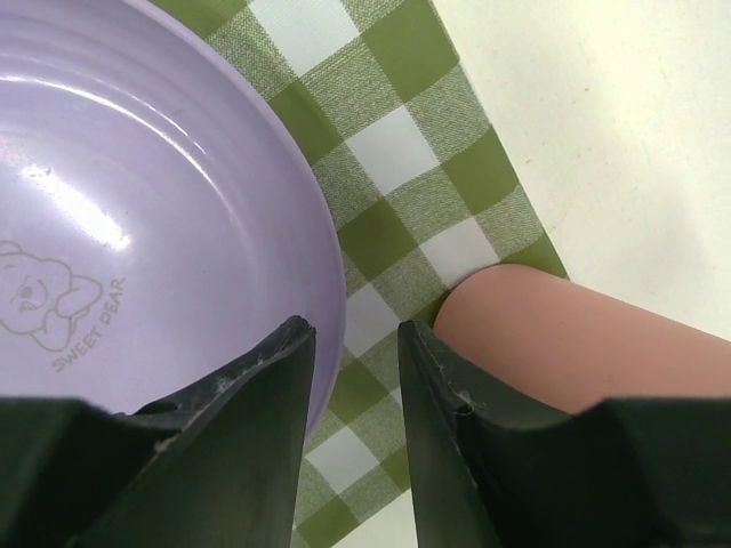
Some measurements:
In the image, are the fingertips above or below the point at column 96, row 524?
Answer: In the image, the fingertips are above the point at column 96, row 524.
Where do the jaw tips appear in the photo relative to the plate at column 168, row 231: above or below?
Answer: The jaw tips appear below the plate at column 168, row 231 in the photo.
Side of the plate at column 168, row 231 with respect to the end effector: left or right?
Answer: Aligning the TCP with the plate at column 168, row 231 requires a shift to the left.
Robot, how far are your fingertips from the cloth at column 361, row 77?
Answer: The gap between the jaw tips and the cloth at column 361, row 77 is about 8.2cm.
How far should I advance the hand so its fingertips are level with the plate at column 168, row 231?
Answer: Measured along the approach axis, the fingertips are short of the plate at column 168, row 231 by 2.4cm.
